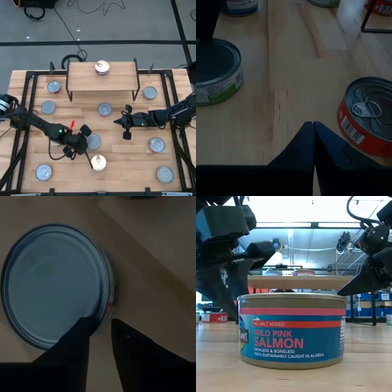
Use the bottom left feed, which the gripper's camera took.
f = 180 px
- end effector lateral offset to the green-labelled tin at x=51, y=282: Left by 33 mm
- forward reach from the fingertips to the green-labelled tin at x=51, y=282: 11 mm
- fingers-to-green-labelled tin at x=51, y=282 vertical offset, tool frame: Up by 25 mm
